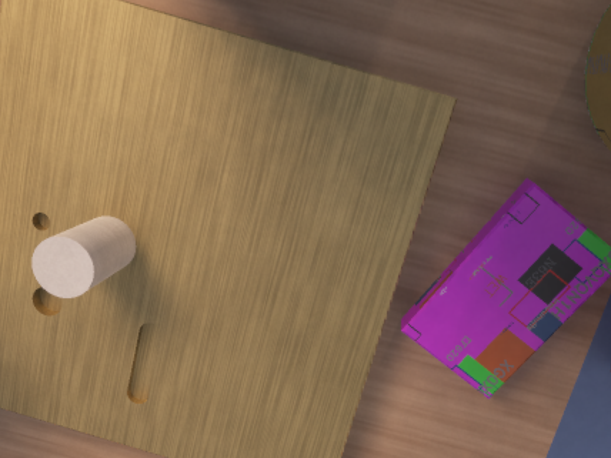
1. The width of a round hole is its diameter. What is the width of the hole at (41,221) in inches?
0.2 inches
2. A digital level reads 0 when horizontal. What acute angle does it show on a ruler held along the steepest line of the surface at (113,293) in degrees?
0 deg
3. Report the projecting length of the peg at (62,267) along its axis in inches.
1.2 inches
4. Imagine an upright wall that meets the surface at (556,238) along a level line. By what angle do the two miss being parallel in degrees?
90 deg
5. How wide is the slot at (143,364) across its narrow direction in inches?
0.3 inches
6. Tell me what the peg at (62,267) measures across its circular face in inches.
0.7 inches
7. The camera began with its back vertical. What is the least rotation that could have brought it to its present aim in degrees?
76 deg
